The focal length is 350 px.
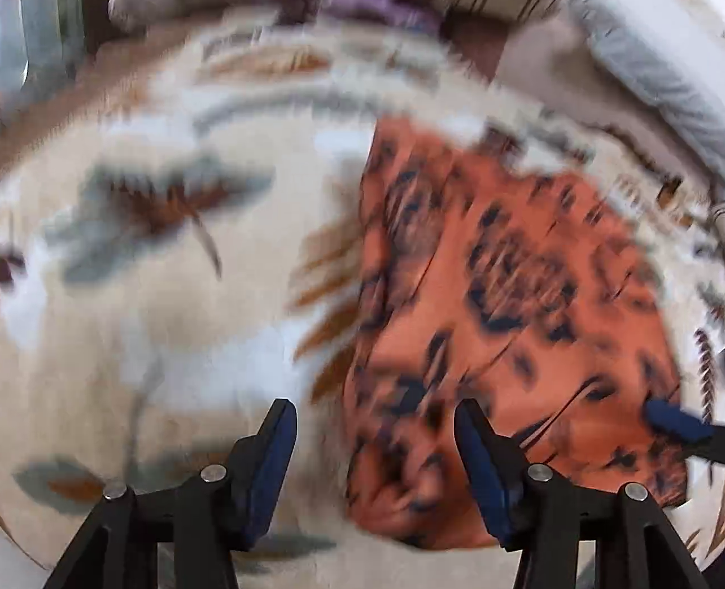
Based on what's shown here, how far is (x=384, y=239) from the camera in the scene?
0.167 m

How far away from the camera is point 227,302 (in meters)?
0.167

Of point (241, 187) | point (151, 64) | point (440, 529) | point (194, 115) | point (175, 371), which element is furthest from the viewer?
point (151, 64)

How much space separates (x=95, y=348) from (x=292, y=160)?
0.606 ft

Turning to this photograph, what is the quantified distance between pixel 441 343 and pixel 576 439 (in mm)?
81

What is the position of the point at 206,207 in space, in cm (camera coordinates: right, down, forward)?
(-9.8, -5.6, 19.8)

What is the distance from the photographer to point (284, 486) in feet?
0.414

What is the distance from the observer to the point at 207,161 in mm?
224

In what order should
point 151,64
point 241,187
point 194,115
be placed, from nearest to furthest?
point 241,187 < point 194,115 < point 151,64

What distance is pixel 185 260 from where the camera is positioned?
17.3 centimetres

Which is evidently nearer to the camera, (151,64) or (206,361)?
(206,361)

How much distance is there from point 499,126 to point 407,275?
0.352m

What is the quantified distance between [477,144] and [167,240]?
0.315 metres

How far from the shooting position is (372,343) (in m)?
0.134

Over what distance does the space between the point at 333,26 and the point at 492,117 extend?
0.949 ft

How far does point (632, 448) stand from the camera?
0.418 feet

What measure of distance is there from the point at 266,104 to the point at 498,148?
0.252 metres

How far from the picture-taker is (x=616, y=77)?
41.9 cm

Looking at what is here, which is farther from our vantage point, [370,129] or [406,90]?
[406,90]

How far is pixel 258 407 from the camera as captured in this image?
0.467ft

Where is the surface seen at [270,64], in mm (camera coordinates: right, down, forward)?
(-111, -275, 337)

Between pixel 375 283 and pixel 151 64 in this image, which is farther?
pixel 151 64

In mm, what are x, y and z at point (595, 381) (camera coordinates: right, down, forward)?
(114, 41, 138)
